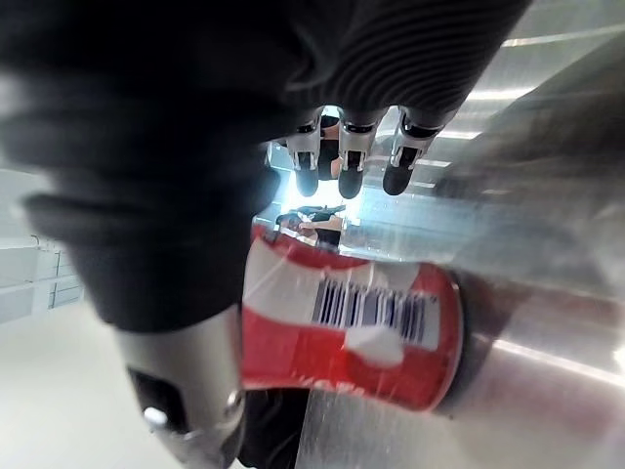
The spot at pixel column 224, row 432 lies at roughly 9.1 centimetres from the camera.
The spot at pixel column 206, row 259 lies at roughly 6.5 centimetres from the camera.
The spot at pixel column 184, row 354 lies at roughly 7.3 centimetres from the camera.
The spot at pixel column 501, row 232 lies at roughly 15.2 centimetres from the camera.
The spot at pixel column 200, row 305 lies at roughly 6.9 centimetres from the camera.
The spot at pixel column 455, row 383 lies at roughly 16.8 centimetres from the camera.
